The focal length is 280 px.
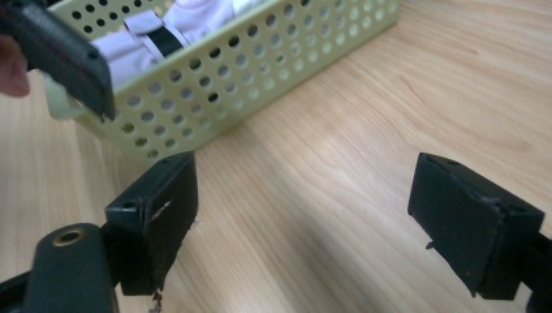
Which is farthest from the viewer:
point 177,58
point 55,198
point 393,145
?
point 55,198

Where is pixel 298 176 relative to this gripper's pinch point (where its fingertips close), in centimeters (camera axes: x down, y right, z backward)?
(0.8, 0.7, -8.6)

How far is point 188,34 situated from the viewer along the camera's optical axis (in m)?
0.214

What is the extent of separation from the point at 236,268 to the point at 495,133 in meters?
0.186

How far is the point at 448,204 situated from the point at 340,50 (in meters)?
0.200

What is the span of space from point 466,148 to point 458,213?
0.432 feet

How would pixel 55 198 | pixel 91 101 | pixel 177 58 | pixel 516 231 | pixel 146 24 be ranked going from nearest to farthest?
pixel 516 231 < pixel 91 101 < pixel 177 58 < pixel 146 24 < pixel 55 198

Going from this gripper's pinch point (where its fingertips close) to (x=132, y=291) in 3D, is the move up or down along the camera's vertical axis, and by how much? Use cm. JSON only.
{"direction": "down", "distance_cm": 2.6}

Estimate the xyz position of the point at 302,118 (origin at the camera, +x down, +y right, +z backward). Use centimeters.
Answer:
(-3.1, 2.2, -22.8)

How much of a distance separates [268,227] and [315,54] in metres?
0.146

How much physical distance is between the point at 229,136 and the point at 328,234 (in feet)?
0.374

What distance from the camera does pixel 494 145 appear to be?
0.178 m

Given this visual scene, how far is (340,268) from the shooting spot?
0.159m

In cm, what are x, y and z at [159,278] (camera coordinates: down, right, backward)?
(3.0, -2.8, -6.9)

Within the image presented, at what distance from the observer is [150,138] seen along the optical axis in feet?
0.651

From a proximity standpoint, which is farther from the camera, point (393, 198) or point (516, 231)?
point (393, 198)

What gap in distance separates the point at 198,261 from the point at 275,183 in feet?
0.234

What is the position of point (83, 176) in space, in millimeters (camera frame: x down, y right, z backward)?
(18, -166, -244)

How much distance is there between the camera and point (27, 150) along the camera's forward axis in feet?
0.925

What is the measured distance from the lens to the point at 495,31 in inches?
9.20

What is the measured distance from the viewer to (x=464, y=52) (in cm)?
22.9

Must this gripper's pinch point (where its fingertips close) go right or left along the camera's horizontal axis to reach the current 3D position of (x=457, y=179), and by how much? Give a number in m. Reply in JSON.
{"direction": "right", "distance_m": 0.040}

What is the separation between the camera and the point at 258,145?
22.2 centimetres

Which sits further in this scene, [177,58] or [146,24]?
[146,24]

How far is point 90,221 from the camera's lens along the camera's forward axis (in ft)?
0.708

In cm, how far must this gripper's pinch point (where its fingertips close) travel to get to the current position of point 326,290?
8.1

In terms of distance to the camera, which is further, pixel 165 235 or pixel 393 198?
pixel 393 198
